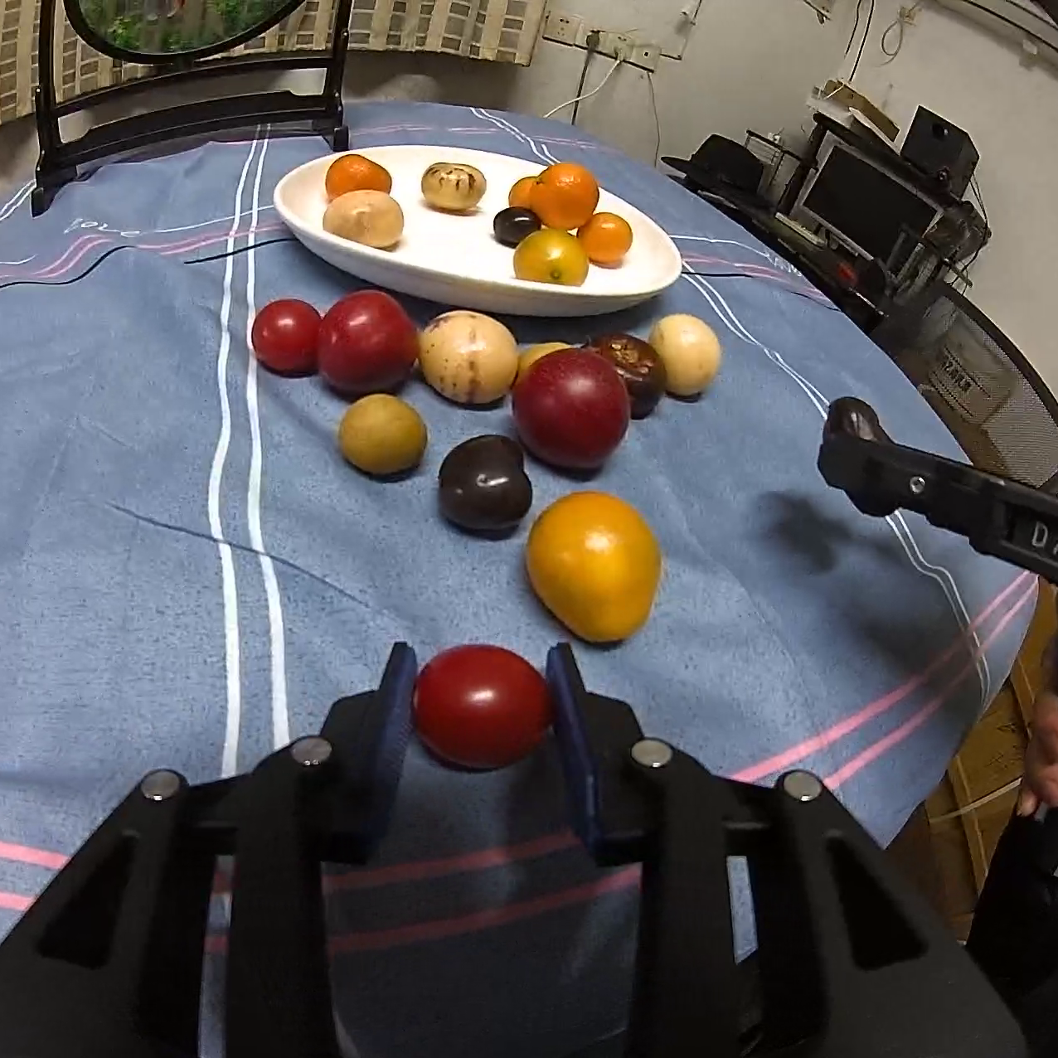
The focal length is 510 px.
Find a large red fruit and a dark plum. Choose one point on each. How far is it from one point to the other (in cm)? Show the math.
Large red fruit: at (569, 407), depth ≈ 16.0 cm
Dark plum: at (484, 483), depth ≈ 14.9 cm
Offset across the image ≈ 3.8 cm
Depth offset = 16.0 - 14.9 = 1.1 cm
Total distance = sqrt(offset across the image^2 + depth offset^2) = sqrt(3.8^2 + 1.1^2) = 4.0 cm
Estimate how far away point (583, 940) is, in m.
0.084
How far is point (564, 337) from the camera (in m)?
0.236
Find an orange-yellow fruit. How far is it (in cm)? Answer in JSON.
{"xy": [594, 565], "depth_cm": 12.6}
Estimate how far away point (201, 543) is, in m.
0.138
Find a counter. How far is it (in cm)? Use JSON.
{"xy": [65, 515], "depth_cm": 13.1}
